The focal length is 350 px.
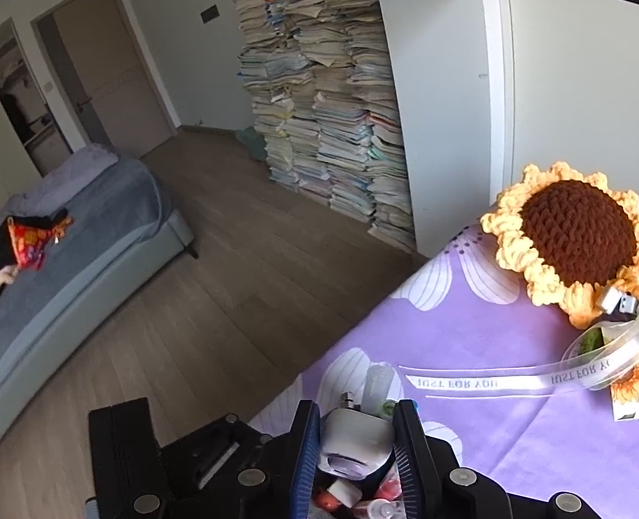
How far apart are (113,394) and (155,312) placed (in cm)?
36.1

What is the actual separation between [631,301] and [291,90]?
4.171 ft

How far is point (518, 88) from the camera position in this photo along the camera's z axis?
53.4 cm

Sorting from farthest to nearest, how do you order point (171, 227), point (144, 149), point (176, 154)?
point (144, 149)
point (176, 154)
point (171, 227)

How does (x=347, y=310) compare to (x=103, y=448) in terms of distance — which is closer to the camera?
(x=103, y=448)

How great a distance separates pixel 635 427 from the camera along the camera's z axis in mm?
178

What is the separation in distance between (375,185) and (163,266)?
0.995 metres

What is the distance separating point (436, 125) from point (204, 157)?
2098mm

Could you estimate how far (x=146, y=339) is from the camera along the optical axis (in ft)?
3.871

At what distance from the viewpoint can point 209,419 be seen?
2.881ft

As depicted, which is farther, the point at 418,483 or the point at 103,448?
the point at 103,448

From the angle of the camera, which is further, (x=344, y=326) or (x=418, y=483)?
(x=344, y=326)

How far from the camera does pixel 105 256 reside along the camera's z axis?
1165mm

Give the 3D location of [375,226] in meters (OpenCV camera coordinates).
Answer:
(0.193, -0.118, 1.232)

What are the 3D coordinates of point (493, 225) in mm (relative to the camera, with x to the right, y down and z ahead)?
(174, -39, 327)

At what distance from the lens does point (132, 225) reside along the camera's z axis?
120.0 cm

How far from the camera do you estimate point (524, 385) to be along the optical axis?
0.244m

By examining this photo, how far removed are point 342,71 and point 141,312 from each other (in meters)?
1.141

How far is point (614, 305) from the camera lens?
0.735ft

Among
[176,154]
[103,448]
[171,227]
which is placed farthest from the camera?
[176,154]

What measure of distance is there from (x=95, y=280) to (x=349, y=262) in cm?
96.3

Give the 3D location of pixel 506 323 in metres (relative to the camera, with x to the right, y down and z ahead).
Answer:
(0.174, 0.056, 0.294)

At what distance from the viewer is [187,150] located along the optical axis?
8.881 ft
